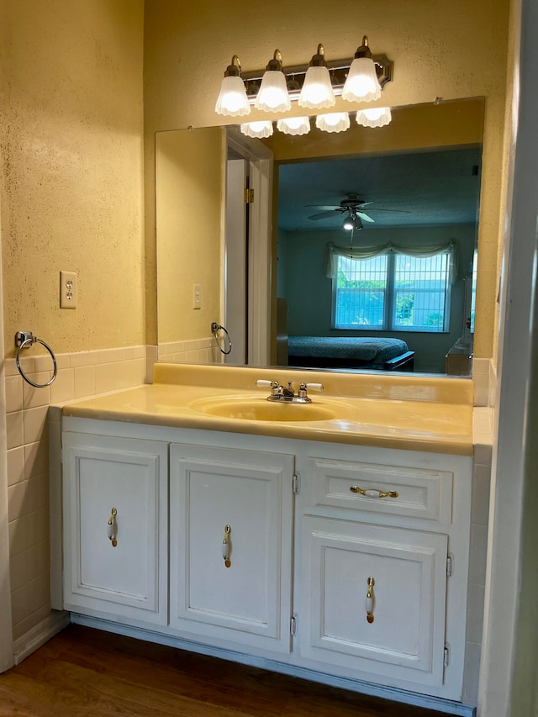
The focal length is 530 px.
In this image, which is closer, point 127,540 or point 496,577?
point 496,577

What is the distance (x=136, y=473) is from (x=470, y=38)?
1.71 meters

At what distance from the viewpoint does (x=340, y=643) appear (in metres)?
1.42

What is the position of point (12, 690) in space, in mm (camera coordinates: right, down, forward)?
(-726, 939, 1500)

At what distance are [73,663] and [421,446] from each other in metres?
1.25

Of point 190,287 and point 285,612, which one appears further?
point 190,287

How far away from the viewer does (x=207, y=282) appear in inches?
82.7

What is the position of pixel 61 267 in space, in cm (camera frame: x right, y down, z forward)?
(-67, -29, 172)

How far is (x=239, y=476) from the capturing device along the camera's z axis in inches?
58.5

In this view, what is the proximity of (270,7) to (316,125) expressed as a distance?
462mm

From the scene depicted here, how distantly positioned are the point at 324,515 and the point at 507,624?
83 centimetres

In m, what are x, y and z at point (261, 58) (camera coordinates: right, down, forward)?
(-0.03, -1.08, 1.92)

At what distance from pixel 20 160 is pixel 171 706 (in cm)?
160

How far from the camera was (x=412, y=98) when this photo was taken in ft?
5.76

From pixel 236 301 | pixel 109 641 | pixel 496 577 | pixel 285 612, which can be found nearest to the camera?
pixel 496 577

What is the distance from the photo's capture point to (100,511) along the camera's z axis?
1666mm

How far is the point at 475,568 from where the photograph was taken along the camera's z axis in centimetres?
129

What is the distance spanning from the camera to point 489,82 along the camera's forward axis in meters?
1.68

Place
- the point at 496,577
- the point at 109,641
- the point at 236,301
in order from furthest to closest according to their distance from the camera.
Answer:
1. the point at 236,301
2. the point at 109,641
3. the point at 496,577

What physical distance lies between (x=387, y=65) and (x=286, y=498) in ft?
4.68

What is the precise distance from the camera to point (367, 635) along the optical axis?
1392 millimetres

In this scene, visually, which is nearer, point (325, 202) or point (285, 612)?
point (285, 612)

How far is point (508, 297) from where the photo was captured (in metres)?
0.68
